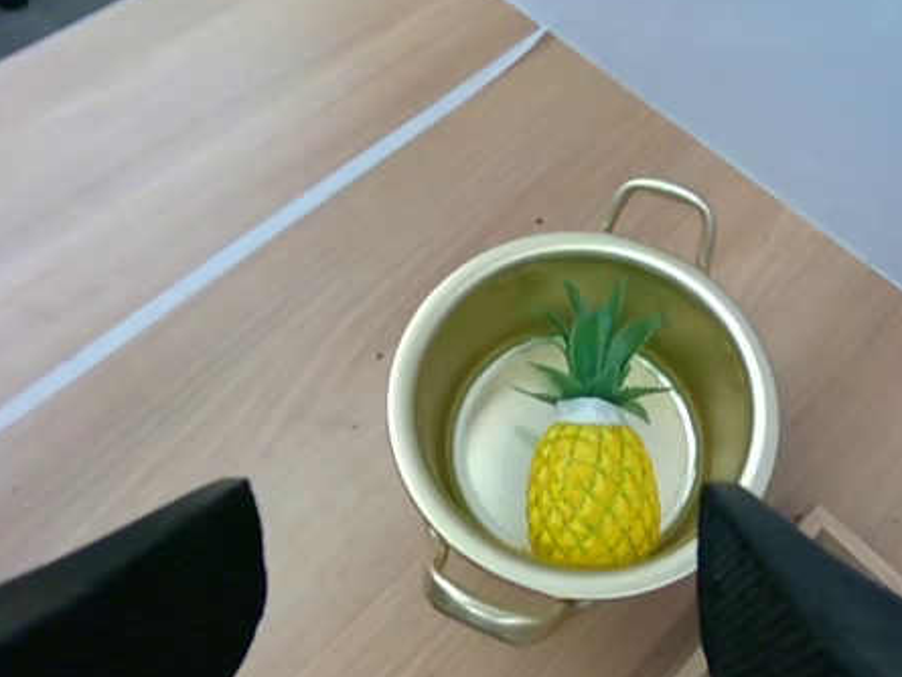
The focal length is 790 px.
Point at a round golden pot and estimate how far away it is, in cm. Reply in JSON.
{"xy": [463, 432], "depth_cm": 38.7}
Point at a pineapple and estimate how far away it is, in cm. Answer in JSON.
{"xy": [592, 487], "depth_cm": 32.6}
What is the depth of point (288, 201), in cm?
45.6
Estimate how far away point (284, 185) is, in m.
0.461
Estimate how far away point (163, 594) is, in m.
0.089
